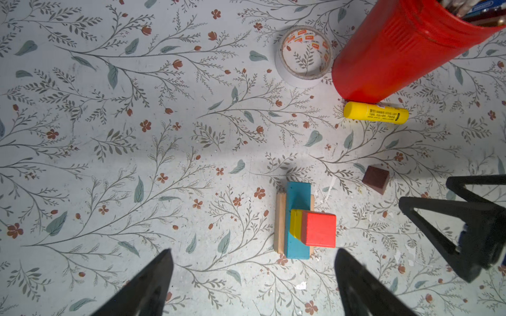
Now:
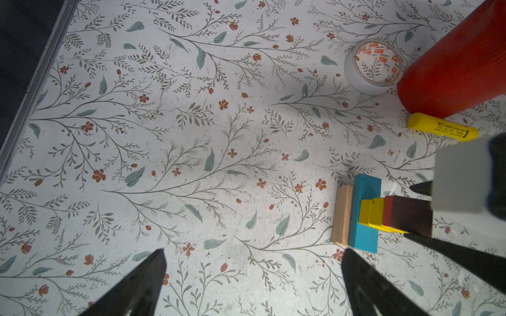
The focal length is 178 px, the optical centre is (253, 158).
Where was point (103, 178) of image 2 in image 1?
[21, 232]
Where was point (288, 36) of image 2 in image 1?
[210, 34]
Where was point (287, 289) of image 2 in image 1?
[234, 302]
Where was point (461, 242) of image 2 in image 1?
[397, 223]
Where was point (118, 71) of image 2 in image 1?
[15, 106]
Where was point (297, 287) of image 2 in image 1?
[244, 298]
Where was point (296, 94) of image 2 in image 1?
[226, 100]
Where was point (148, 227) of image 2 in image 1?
[81, 274]
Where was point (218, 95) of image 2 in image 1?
[139, 115]
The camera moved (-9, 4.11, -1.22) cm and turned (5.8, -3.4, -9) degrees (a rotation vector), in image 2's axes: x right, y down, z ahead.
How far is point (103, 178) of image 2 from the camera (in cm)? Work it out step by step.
Match in image 1: (21, 232)
Lens distortion: small
With the camera's turn undone = (21, 232) rotated by (-5.8, 3.4, 9) degrees = (31, 212)
Parallax in x = 31 − 103 = -72 px
Pixels from centre = 31 − 253 = -222 px
Depth = (focal length × move right − pixels from centre × move ahead) / parallax = (178 × (-9) − (-222) × (-1.22)) / (-72) = (-1602 − 270.84) / (-72) = -1872.84 / (-72) = 26.0 cm
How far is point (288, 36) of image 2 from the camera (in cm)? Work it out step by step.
Match in image 1: (210, 34)
Lens distortion: small, but non-square pixels can throw off triangulation
Depth by eye ≈ 33.4 cm
